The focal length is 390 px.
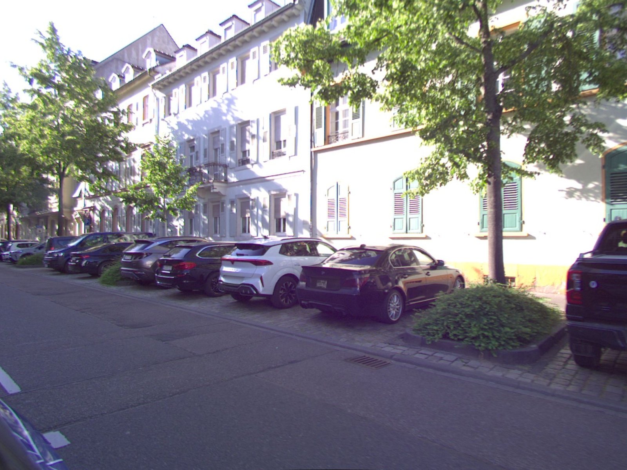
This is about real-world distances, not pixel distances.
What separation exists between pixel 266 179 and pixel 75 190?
93.0 ft

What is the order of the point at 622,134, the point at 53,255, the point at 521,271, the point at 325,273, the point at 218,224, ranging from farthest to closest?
the point at 218,224, the point at 53,255, the point at 521,271, the point at 622,134, the point at 325,273

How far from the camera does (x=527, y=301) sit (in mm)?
5827

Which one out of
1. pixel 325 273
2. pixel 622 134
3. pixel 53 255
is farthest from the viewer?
pixel 53 255

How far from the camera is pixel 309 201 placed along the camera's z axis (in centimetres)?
1659

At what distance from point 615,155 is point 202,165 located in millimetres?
17465

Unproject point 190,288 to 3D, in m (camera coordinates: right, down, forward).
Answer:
(-3.15, 1.34, 10.23)

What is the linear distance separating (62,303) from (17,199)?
91.4 ft

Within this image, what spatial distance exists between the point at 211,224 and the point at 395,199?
12.0 metres

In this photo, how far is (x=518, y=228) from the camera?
10867mm

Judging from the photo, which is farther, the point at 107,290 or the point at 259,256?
the point at 107,290

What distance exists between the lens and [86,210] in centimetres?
3565

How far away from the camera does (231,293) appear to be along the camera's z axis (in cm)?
972

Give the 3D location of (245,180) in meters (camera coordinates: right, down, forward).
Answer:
(-3.36, -2.62, 19.65)

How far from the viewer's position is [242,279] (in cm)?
861

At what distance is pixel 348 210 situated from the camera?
15.2m

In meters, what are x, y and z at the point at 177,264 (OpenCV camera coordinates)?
(-3.54, 0.75, 10.38)

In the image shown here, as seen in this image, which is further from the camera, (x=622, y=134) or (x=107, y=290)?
(x=107, y=290)

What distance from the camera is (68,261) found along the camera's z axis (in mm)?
16576

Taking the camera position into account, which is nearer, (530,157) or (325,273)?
(325,273)

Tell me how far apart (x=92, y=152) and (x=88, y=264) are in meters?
11.3

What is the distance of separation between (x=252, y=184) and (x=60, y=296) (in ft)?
32.6

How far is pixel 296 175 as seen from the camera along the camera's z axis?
17.2 meters
